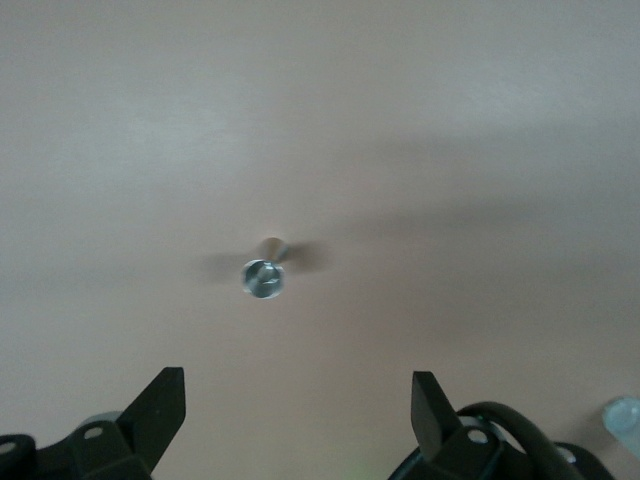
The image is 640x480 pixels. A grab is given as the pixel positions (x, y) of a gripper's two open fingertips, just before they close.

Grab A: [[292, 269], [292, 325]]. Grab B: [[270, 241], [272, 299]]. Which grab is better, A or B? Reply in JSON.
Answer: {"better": "B", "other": "slips"}

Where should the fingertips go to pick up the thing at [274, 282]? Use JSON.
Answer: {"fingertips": [[238, 261], [293, 280]]}

